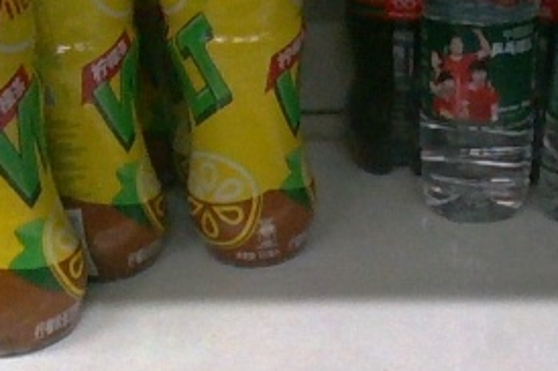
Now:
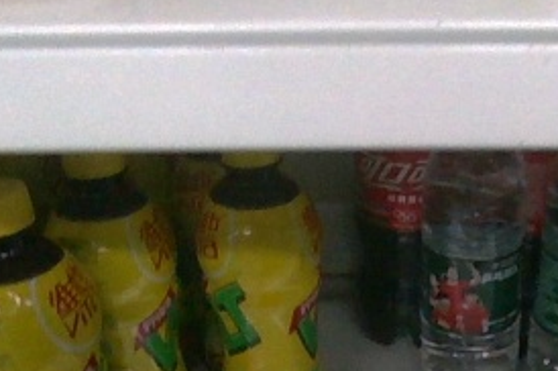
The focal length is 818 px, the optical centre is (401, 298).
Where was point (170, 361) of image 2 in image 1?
[126, 129]
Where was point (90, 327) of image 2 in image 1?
[18, 25]
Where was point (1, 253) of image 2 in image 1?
out of view
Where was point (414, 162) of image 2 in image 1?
out of view
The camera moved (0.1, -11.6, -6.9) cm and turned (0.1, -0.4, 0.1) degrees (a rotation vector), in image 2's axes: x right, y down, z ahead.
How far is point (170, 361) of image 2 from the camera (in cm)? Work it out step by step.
Match in image 1: (126, 129)
Lens distortion: small
Without the rotation = (126, 129) rotated by (-0.1, 0.4, -0.1) degrees = (132, 131)
Shift in y = 131 − 361 = -230 px
Pixels from centre = 131 − 298 = -167 px
Depth = (focal length × move down − pixels from centre × move ahead) ÷ shift = (818 × (-11.6) − (-167) × (-6.9)) ÷ (-230) = (-9488.8 − 1152.3) ÷ (-230) = -10641.1 ÷ (-230) = 46.3 cm
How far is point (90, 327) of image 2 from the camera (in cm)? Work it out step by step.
Match in image 1: (18, 25)
Lens distortion: small
Without the rotation = (18, 25) rotated by (-0.1, 0.4, -0.1) degrees = (25, 28)
Shift in y = 28 − 327 = -299 px
Pixels from centre = 28 − 298 = -270 px
Depth = (focal length × move down − pixels from centre × move ahead) ÷ shift = (818 × (-11.6) − (-270) × (-6.9)) ÷ (-299) = (-9488.8 − 1863) ÷ (-299) = -11351.8 ÷ (-299) = 38.0 cm
